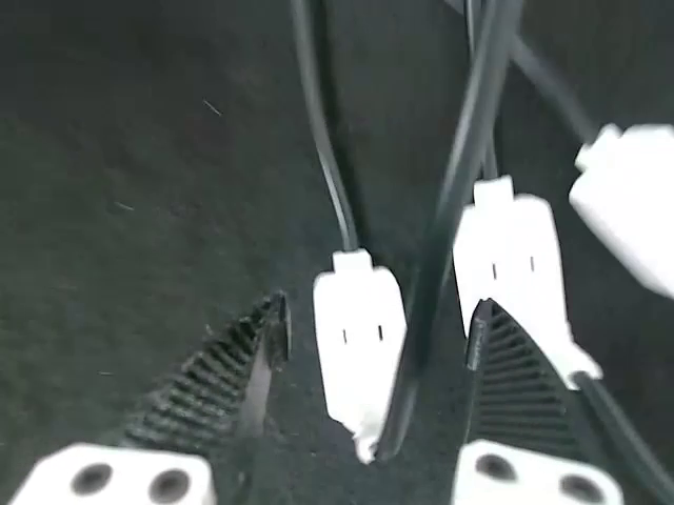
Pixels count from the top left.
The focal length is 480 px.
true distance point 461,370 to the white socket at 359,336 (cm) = 4.4
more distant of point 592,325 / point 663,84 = point 592,325
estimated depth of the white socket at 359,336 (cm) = 15.9
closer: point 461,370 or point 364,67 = point 364,67
